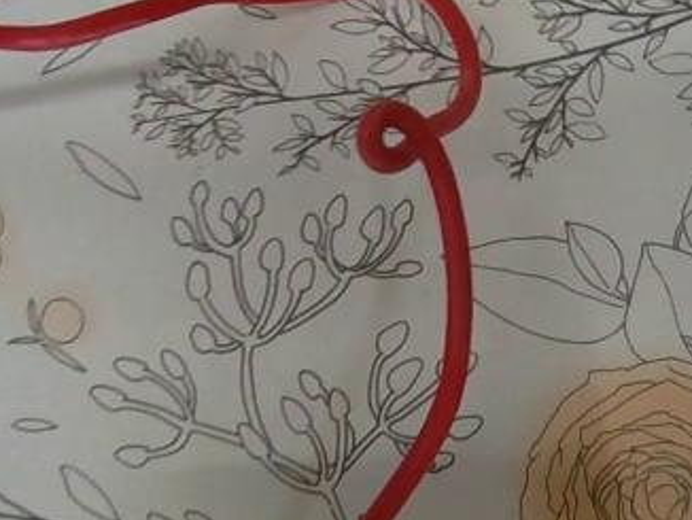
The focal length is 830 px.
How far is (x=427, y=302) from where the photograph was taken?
11.7 centimetres

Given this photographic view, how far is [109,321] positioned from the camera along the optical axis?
121 mm

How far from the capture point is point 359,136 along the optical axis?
0.391 feet

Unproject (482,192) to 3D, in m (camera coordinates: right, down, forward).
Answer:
(0.019, -0.010, 0.117)

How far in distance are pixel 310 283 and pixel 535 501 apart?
1.72 inches

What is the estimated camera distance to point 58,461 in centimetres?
12.1

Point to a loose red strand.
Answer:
(451, 289)

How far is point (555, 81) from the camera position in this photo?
117 mm

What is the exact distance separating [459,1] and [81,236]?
0.065 meters

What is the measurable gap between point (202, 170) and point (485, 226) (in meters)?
0.041

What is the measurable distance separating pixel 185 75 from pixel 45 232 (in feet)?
0.103

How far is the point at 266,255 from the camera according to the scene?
0.120 m

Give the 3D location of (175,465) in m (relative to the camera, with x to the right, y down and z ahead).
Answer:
(-0.025, 0.030, 0.119)

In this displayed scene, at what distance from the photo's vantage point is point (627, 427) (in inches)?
4.47

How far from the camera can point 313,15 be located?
12.1cm
